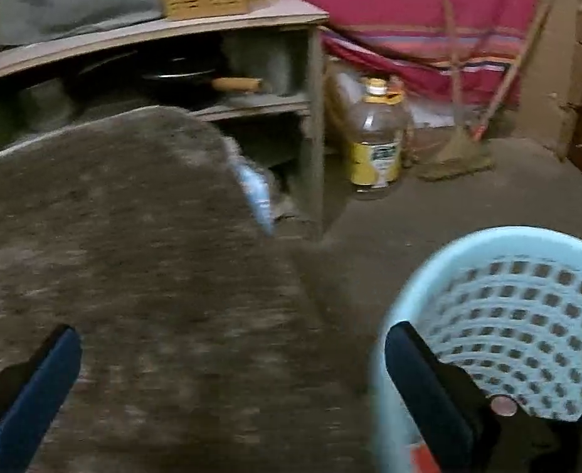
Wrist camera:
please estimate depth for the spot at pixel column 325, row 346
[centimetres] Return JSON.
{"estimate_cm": 20.2}

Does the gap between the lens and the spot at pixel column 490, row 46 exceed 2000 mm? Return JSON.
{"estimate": false}

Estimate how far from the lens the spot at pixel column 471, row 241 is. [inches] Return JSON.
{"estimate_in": 9.3}

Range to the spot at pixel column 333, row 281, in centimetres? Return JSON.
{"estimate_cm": 89.4}

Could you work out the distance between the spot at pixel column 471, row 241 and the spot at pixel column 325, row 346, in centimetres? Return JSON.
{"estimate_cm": 11.9}

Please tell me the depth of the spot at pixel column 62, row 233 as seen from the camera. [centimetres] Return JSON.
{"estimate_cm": 25.8}

